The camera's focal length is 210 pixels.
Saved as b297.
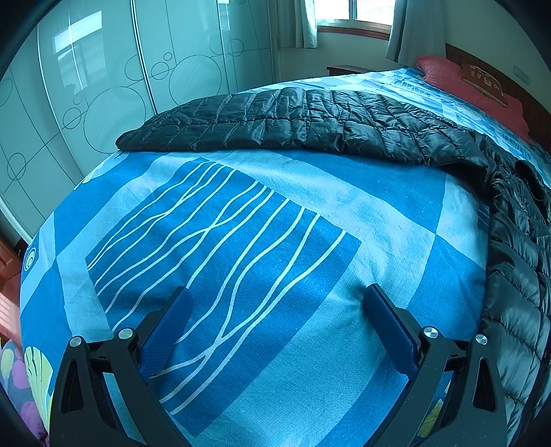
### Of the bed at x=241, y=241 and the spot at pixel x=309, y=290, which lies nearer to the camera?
The closer one is the spot at pixel x=309, y=290.

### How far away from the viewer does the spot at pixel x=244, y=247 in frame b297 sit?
Its depth is about 4.9 inches.

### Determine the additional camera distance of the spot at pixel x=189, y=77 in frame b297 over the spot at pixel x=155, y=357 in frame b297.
Something like 48.5 inches.

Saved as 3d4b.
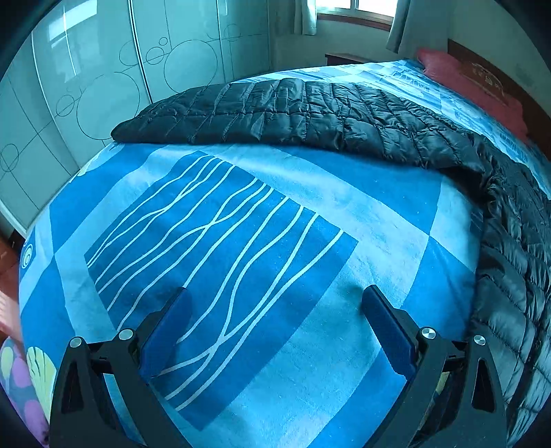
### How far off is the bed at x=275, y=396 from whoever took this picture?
I'd estimate 3.2 inches.

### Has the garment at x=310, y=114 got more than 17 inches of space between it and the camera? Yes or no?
no

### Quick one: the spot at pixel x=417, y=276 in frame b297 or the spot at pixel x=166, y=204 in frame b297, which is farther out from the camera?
The spot at pixel x=166, y=204 in frame b297 is deeper.

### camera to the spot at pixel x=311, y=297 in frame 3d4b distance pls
4.4 inches.

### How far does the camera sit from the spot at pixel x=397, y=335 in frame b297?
I'd say 2.8 inches.

